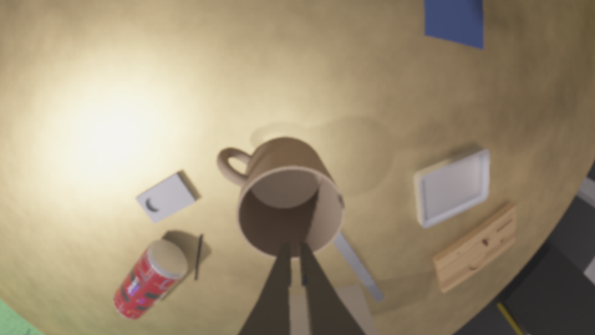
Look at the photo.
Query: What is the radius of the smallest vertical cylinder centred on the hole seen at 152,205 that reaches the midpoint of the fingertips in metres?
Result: 0.147
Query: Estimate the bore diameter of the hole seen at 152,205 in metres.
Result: 0.019
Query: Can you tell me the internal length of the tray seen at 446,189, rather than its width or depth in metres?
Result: 0.102
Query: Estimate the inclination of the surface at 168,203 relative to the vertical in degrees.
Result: 90
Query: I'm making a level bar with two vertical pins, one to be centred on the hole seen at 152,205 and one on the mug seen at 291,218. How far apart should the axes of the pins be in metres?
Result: 0.147
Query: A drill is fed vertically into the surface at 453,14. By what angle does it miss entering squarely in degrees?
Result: 0
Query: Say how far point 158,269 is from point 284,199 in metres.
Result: 0.155
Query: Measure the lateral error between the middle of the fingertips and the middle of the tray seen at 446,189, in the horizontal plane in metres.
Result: 0.212
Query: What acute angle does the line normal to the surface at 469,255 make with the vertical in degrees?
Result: 5
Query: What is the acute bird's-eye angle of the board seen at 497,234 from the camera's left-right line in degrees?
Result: 29
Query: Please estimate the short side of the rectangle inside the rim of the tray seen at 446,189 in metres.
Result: 0.067
